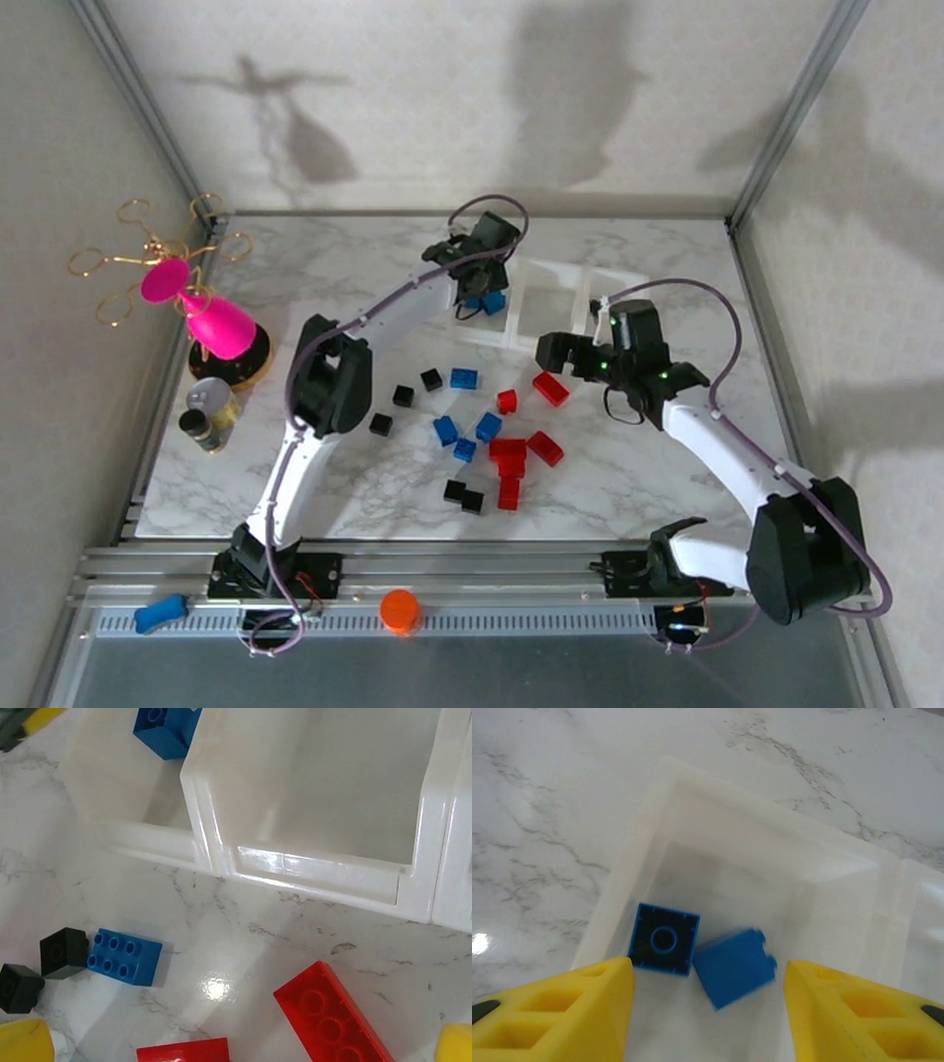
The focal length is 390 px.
From the camera, how far is the red brick at pixel column 335, row 1032? 19.3 centimeters
How far back from the lens is the containers at pixel column 321, row 863? 19.5 centimeters
distance from camera to the point at column 104, row 739? 28.4 centimeters
Depth difference? the blue brick at pixel column 161, row 722 vs. the point at column 384, row 889. 10.6 centimeters
Give the 3D distance separating the red brick at pixel column 335, row 1032 and the point at column 263, row 1025. 5.2 centimeters
